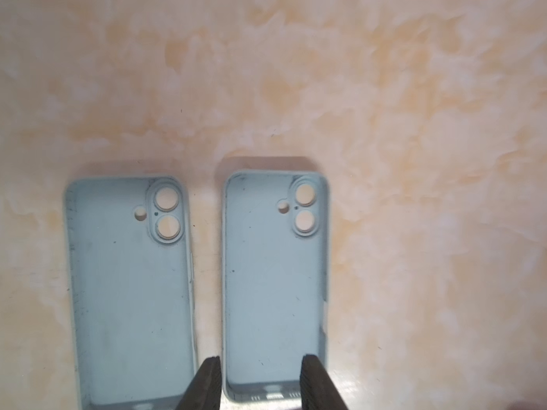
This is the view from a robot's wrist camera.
Is the empty grey-blue case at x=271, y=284 on the gripper's line, within 1 inch? True or false? -> false
How far does the TCP still need to travel forward to reach the level of the empty grey-blue case? -> 3.5 inches
